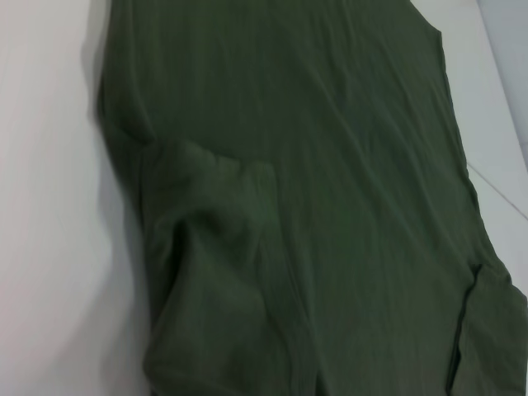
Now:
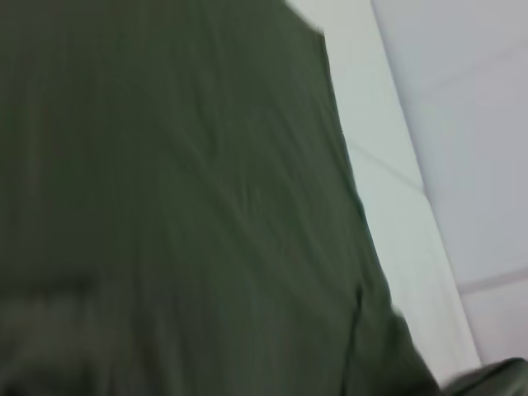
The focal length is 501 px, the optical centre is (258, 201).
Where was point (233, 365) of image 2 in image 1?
[377, 348]
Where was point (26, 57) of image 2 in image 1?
[221, 24]
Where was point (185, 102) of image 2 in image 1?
[337, 92]
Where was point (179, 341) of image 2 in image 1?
[333, 310]
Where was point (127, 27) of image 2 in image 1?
[294, 16]
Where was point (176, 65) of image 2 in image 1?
[330, 57]
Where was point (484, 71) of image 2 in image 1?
out of view
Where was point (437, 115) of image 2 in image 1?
out of view
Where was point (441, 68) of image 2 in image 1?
out of view
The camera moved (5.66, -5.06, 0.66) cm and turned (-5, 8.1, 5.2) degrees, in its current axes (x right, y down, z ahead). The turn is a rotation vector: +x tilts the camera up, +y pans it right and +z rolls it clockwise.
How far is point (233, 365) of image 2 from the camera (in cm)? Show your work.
In image 1: (377, 348)
Lens distortion: small
Corrected for the turn = (377, 348) rotated by (5, -8.1, -5.2) degrees = (313, 291)
Shift in x = 313 - 233 = 80 px
Pixels from centre = 313 - 258 = 55 px
Depth = (focal length * move right - pixels from centre * move ahead) / shift = (501 * 5.66 - 55 * 0.66) / 80 = (2835.66 - 36.3) / 80 = 2799.36 / 80 = 35.0 cm
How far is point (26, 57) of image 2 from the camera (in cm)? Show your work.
In image 1: (221, 24)
Lens distortion: small
Corrected for the turn = (221, 24) rotated by (5, -8.1, -5.2) degrees = (127, -24)
Shift in x = 127 - 26 = 101 px
Pixels from centre = 127 - 258 = -131 px
Depth = (focal length * move right - pixels from centre * move ahead) / shift = (501 * 5.66 - (-131) * 0.66) / 101 = (2835.66 - (-86.46)) / 101 = 2922.12 / 101 = 28.9 cm
